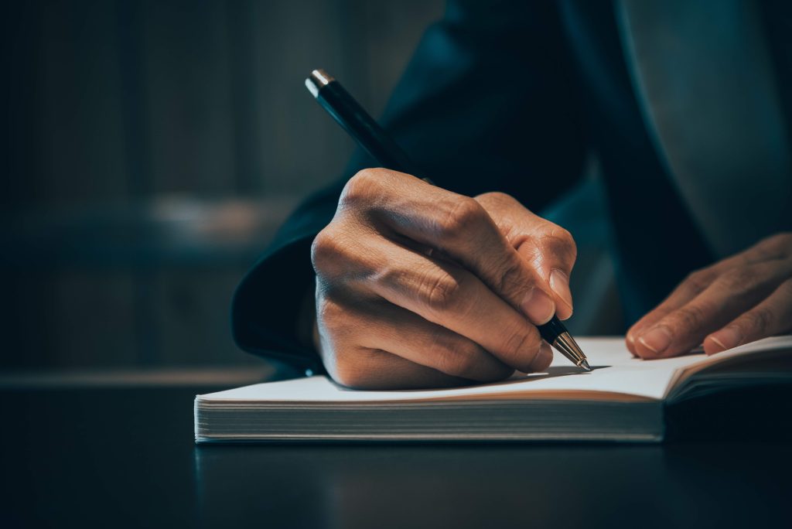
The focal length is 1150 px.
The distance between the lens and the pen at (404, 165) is 38 centimetres.
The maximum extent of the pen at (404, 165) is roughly 13 centimetres.
